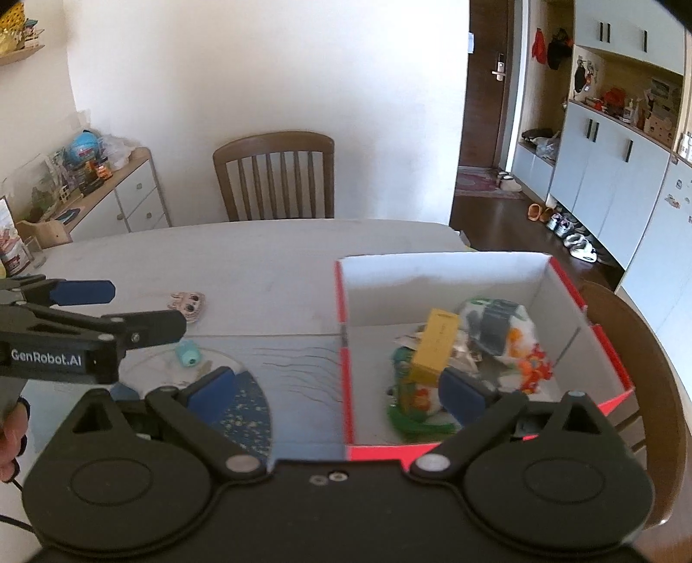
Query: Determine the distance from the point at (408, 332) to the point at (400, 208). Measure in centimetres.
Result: 106.1 centimetres
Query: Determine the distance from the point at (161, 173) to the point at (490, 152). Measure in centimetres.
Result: 283.0 centimetres
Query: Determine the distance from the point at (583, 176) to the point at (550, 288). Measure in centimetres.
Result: 205.9 centimetres
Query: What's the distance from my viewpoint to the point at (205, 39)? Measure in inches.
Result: 32.0 inches
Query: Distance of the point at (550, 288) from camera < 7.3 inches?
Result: No
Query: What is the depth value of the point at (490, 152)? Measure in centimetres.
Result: 266.9 centimetres
